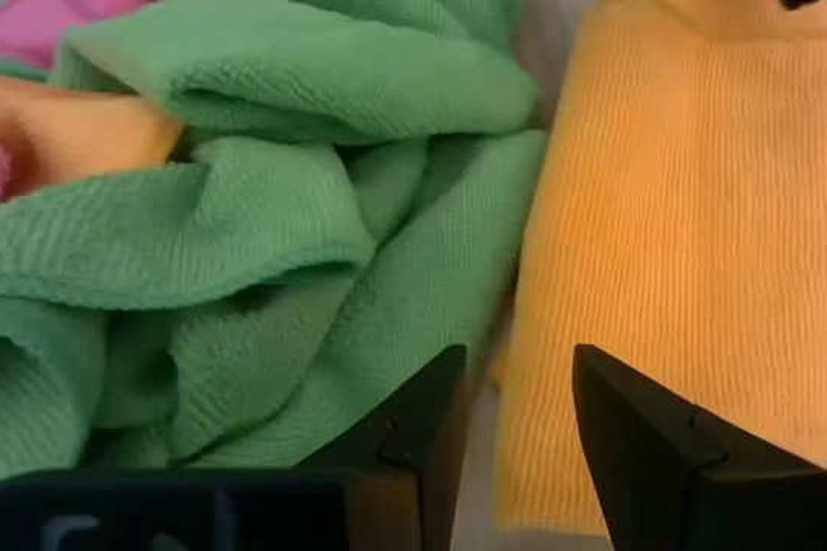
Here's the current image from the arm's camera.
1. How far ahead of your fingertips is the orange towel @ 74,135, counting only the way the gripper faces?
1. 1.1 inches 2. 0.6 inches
1
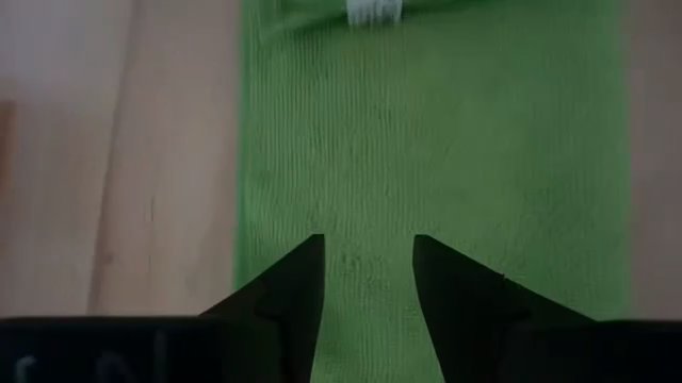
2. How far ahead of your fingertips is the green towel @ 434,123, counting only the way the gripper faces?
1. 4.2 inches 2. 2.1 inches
2
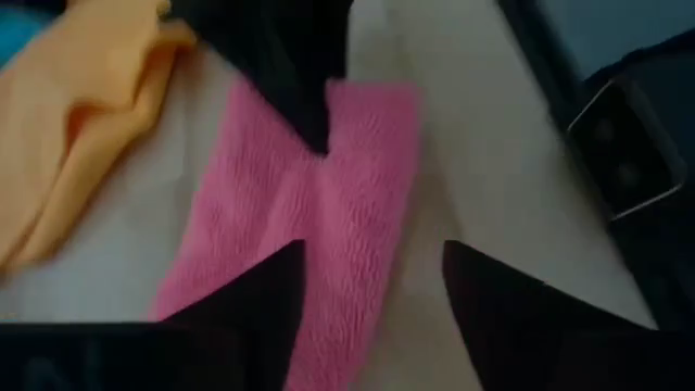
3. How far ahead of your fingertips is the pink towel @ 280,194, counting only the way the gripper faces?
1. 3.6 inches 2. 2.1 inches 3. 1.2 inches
2
